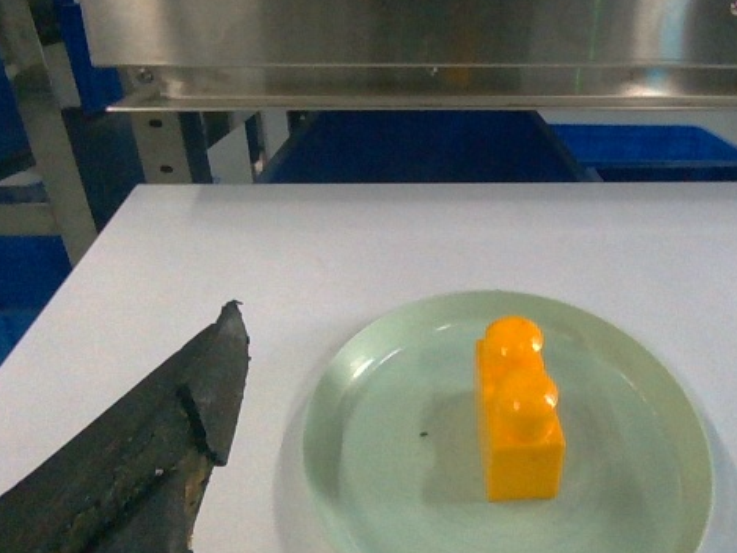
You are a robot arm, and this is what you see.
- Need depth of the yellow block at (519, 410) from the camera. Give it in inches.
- 10.1 inches
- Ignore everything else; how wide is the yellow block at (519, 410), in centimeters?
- 3.4 centimeters
